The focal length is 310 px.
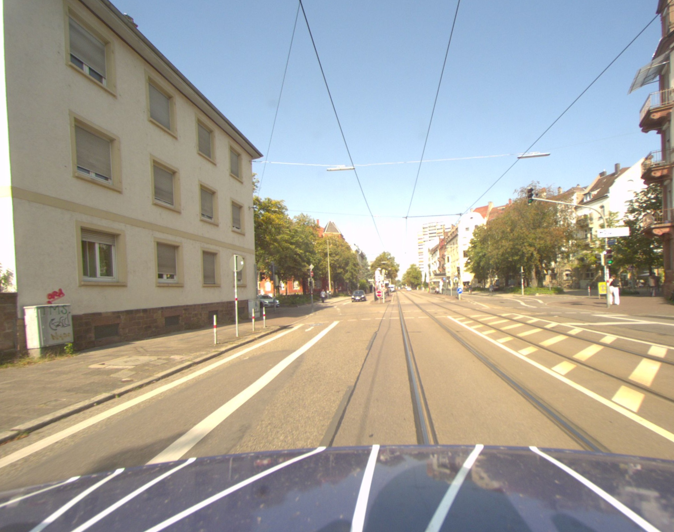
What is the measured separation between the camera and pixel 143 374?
703cm

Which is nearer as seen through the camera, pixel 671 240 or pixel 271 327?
pixel 271 327

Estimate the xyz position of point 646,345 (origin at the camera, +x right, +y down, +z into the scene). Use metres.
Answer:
(7.48, 1.89, 6.30)

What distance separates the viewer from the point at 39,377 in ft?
23.4

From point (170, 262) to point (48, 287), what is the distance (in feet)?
15.0

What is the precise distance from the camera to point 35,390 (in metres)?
6.20

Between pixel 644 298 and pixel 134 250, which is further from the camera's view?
pixel 644 298

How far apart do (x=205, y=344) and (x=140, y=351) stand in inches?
66.7

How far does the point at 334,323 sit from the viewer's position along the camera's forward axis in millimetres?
15206

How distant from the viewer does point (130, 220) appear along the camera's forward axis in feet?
37.2

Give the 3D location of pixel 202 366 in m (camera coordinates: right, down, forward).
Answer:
(-3.27, 2.54, 7.98)

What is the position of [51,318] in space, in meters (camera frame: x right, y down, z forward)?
(-6.79, 1.33, 8.34)

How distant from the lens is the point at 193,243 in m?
14.3

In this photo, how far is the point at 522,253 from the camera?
109 ft

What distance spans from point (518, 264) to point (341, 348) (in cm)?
3407

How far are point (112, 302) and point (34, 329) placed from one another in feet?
7.96

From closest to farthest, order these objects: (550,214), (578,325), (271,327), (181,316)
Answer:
(578,325), (181,316), (271,327), (550,214)

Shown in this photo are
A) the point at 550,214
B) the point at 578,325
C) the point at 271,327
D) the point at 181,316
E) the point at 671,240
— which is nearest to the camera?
the point at 578,325

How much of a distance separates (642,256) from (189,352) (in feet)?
110

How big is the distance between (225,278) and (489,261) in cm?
3934

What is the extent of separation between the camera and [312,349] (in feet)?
28.7

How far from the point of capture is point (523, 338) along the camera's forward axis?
8.19m

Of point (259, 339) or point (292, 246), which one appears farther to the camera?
point (292, 246)
